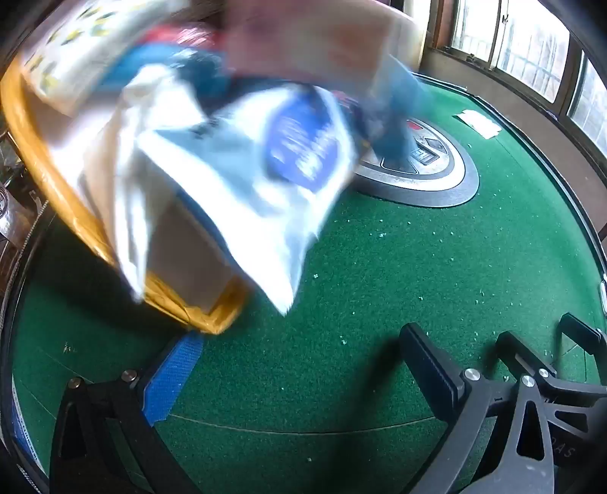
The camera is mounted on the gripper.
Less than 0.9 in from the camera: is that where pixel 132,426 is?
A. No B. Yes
A
